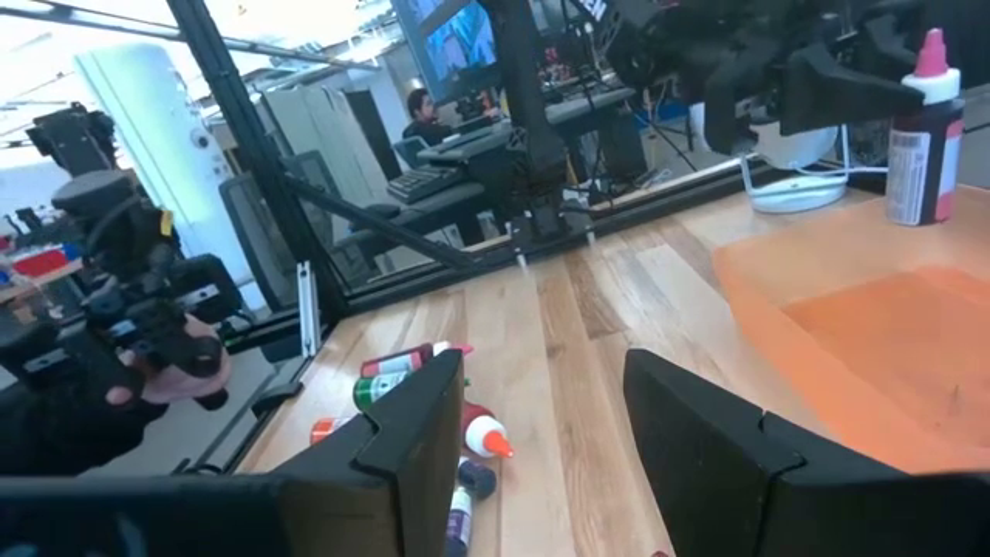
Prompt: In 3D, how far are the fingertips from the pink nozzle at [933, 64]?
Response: 351 mm

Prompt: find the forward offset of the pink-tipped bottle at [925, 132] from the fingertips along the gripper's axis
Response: 227 mm

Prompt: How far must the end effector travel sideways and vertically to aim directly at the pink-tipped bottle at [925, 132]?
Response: 254 mm right, then 34 mm up

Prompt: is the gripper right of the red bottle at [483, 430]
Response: yes

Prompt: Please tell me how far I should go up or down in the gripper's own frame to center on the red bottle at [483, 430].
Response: 173 mm down

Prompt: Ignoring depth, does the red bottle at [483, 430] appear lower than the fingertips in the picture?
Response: yes

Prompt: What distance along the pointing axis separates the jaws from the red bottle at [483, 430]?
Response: 208 mm

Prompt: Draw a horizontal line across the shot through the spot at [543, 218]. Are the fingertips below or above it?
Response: below

